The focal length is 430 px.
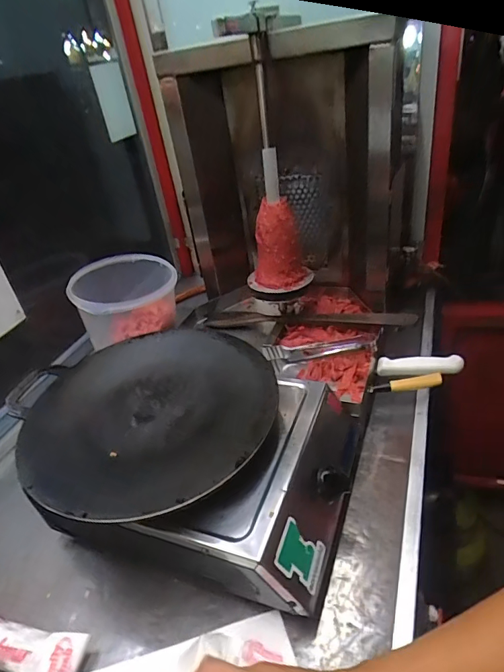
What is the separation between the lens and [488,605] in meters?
0.39

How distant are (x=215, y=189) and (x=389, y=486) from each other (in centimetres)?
73.0

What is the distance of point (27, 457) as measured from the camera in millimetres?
529

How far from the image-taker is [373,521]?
1.891 ft

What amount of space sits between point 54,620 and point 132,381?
1.021 ft

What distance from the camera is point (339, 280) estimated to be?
980mm

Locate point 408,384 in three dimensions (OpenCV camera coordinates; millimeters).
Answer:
(258, 80, 713)

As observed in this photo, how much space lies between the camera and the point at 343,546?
56.1cm

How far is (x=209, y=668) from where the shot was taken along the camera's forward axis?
1.182 ft

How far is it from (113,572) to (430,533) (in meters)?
1.13

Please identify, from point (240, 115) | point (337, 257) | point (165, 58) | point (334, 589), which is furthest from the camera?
point (337, 257)

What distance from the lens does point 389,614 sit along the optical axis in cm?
48.5

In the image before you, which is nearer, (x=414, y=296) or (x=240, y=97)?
(x=240, y=97)

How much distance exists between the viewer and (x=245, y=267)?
1010 mm

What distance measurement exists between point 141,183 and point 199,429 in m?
0.82

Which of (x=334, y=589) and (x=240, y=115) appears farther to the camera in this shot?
(x=240, y=115)

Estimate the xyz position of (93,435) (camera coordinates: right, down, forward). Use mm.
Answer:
(-204, 129, 559)

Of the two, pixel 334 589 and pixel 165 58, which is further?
pixel 165 58

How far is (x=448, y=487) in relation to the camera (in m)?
1.37

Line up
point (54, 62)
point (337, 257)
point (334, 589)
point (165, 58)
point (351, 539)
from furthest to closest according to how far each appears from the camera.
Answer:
point (54, 62) → point (337, 257) → point (165, 58) → point (351, 539) → point (334, 589)

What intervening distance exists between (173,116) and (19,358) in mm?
551

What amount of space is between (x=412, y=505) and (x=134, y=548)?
36.6 cm

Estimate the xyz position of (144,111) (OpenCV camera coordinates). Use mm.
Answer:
(-260, -540, 1043)
